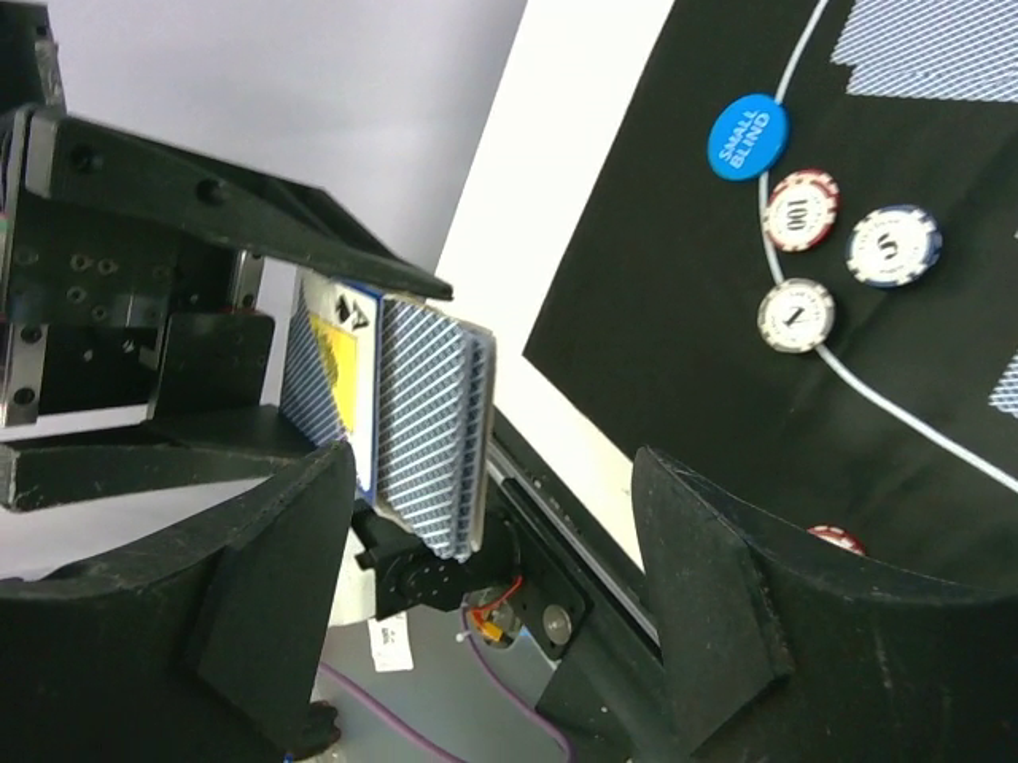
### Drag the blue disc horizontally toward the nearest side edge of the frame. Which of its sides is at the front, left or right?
Right.

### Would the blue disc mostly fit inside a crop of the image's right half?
Yes.

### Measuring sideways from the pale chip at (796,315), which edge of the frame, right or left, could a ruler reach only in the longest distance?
Left.

